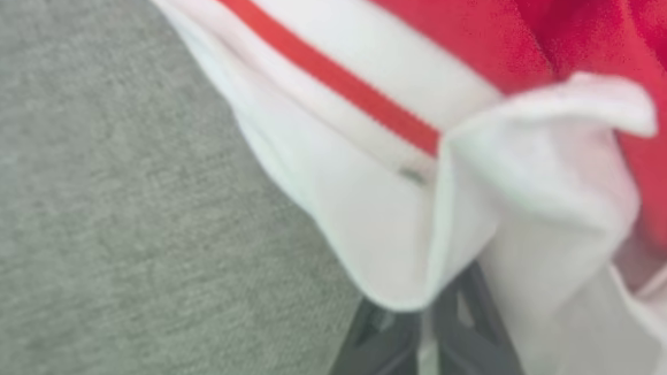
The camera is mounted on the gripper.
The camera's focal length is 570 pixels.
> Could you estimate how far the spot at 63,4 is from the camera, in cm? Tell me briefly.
Its depth is about 11.8 cm.
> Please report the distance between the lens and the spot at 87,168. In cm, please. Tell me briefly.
11.4 cm from the camera.
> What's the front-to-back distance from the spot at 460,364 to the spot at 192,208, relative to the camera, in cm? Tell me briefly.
The spot at 192,208 is farther by 4.0 cm.
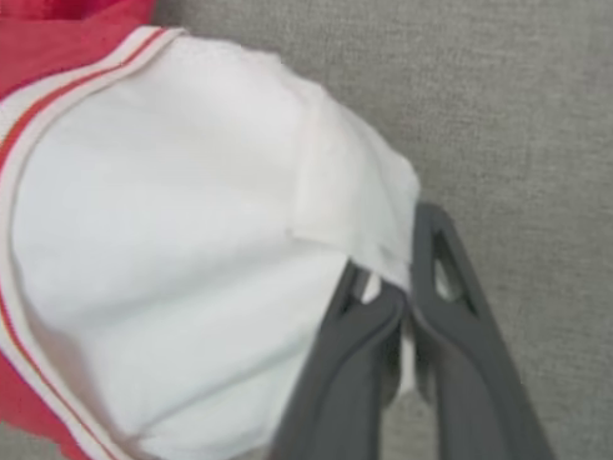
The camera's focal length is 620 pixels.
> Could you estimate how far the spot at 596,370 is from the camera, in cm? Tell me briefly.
Its depth is about 17.4 cm.
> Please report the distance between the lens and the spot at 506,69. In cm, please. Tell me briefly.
19.5 cm from the camera.
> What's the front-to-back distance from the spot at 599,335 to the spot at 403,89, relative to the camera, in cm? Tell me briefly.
The spot at 403,89 is farther by 2.8 cm.
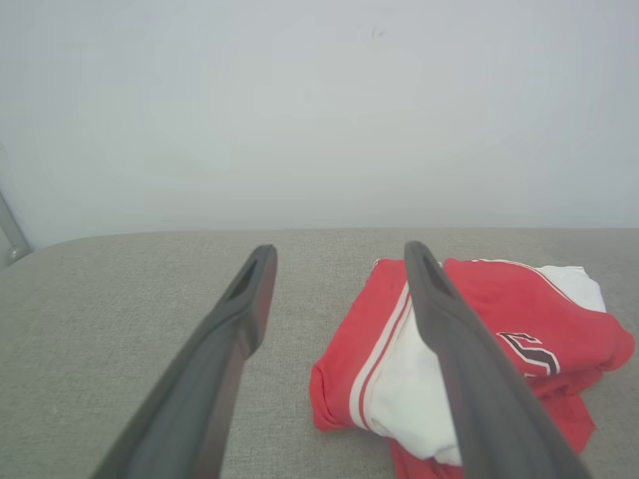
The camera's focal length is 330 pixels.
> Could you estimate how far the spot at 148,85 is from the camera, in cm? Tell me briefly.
Its depth is about 51.6 cm.
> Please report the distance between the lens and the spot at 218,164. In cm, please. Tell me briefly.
57.8 cm from the camera.
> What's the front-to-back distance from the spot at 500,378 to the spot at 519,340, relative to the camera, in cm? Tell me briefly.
The spot at 519,340 is farther by 15.0 cm.
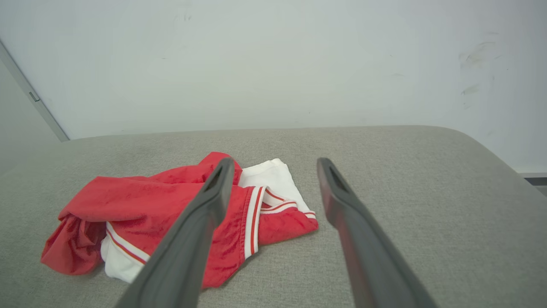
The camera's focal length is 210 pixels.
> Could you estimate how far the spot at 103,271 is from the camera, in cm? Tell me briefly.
Its depth is about 23.6 cm.
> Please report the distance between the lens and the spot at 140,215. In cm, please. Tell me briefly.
22.6 cm from the camera.
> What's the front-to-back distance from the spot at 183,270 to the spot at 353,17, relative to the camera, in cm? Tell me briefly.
The spot at 353,17 is farther by 43.4 cm.
